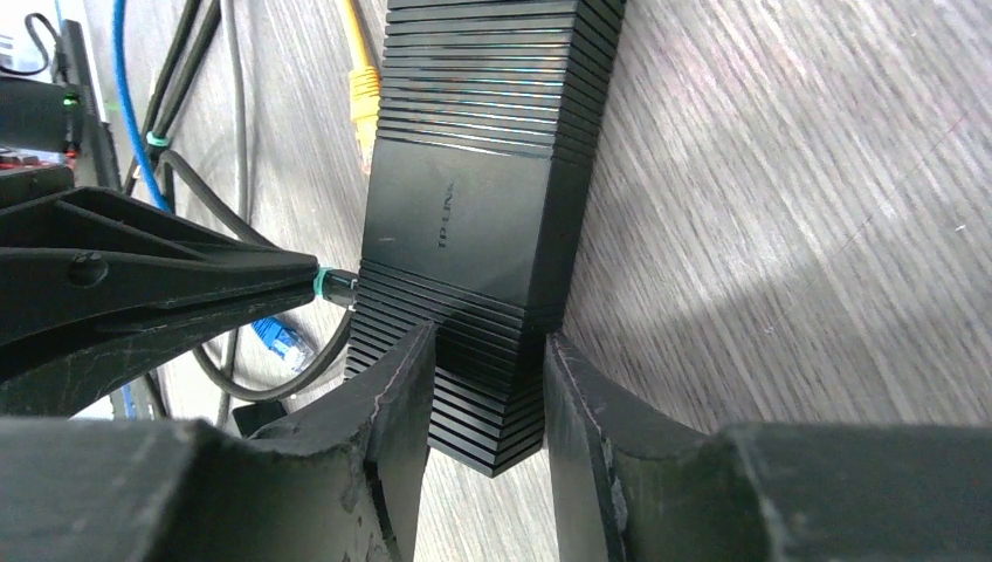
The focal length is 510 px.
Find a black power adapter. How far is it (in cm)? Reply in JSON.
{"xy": [497, 67], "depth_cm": 13.1}
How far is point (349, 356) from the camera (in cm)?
17.3
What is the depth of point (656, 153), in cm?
13.5
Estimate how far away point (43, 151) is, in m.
0.459
